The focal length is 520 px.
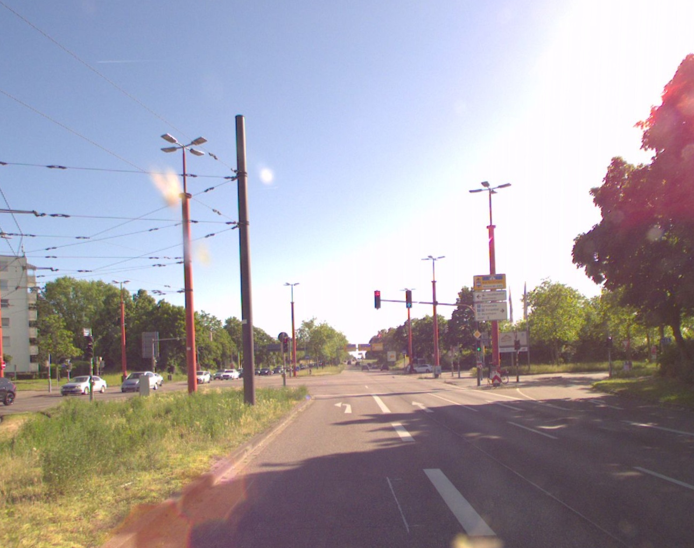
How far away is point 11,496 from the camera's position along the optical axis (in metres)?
5.28

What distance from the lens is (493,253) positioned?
33.8 metres

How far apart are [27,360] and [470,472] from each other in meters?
87.0

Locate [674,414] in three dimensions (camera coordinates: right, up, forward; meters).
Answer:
(9.43, -3.99, 14.63)

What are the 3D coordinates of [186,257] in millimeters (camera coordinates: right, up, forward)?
(-7782, 687, 25706)

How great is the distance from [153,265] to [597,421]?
68.5ft

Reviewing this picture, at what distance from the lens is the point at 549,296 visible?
58240 mm

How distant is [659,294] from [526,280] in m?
35.7

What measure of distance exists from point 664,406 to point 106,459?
17.6 m

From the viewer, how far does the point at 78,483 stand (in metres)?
5.56

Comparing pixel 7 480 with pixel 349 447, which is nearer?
pixel 7 480

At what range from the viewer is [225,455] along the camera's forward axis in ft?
25.4

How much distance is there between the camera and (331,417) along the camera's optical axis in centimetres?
1465

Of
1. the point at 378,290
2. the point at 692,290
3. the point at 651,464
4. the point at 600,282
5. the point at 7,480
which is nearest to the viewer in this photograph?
the point at 7,480

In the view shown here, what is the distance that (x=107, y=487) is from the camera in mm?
5622

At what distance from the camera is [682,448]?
338 inches

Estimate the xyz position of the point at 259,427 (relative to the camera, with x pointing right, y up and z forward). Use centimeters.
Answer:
(-197, -338, 1125)

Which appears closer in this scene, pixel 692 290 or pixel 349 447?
pixel 349 447

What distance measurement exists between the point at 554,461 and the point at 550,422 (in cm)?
553

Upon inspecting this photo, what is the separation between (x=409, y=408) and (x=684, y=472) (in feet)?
36.6

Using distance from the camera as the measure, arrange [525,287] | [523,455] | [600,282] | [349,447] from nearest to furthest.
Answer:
[523,455], [349,447], [600,282], [525,287]

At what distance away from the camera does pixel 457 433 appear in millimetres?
11061

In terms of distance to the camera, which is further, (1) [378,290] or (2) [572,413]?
(1) [378,290]
